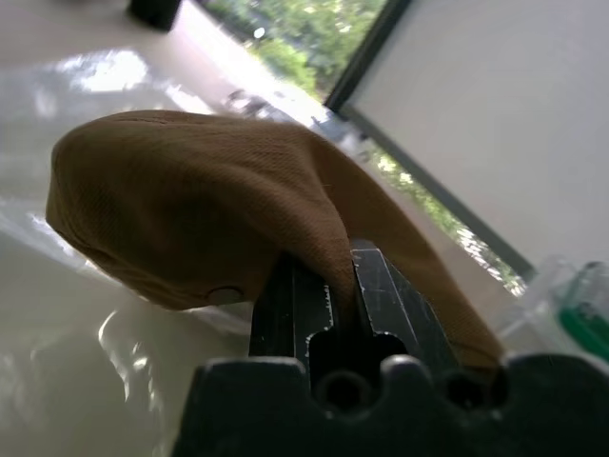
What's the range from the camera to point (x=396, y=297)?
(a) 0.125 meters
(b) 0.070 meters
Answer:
(b) 0.070 meters
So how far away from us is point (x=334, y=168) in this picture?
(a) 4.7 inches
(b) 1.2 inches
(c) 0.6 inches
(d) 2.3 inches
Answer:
(a) 4.7 inches
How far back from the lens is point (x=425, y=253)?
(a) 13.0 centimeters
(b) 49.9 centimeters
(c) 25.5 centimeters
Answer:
(a) 13.0 centimeters
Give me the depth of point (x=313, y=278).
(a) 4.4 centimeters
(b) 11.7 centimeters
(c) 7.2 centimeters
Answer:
(c) 7.2 centimeters
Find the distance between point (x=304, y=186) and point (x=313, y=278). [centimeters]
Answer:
2.4 centimeters
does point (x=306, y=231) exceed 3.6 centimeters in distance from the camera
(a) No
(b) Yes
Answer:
(b) Yes
